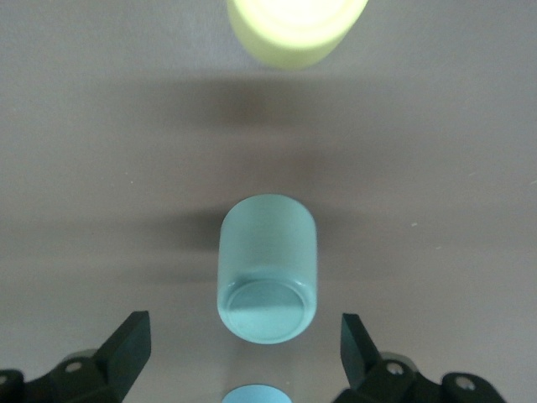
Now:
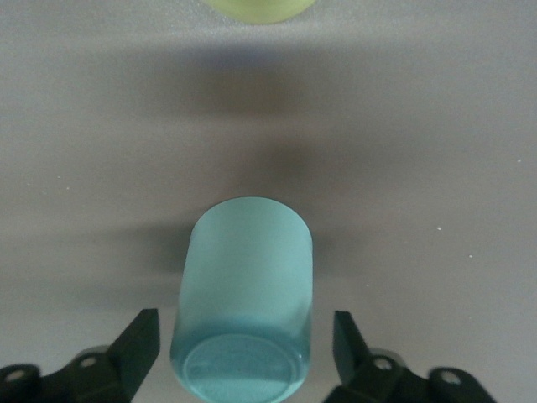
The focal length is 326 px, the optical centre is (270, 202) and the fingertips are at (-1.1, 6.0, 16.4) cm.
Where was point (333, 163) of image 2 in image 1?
[336, 169]
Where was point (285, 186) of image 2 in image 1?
[298, 186]
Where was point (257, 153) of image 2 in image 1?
[276, 160]
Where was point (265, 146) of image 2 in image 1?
[283, 155]
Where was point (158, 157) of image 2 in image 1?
[198, 161]
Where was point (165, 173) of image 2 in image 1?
[204, 173]
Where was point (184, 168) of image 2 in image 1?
[218, 170]
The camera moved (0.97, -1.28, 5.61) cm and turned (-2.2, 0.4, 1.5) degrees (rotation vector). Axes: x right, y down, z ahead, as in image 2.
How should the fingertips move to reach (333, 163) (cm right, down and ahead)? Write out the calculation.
Match in image 1: (336, 169)
Lens distortion: small
Without the rotation = (336, 169) rotated by (2.2, -0.4, -1.5) degrees = (333, 155)
Parallax in y = 155 − 163 = -8 px, too small to triangulate
Depth ≈ 17.8 cm
Right of the camera = (x − centre x) × depth / focal length = (333 − 270) × 17.8 / 326 = 3.4 cm
Down from the camera = (y − centre y) × depth / focal length = (163 − 202) × 17.8 / 326 = -2.1 cm
From the fingertips = (right, down, depth) − fingertips = (3.4, -2.1, 17.8) − (-1.1, 6.0, 16.4) = (4.5, -8.1, 1.4) cm
Between the fingers? no
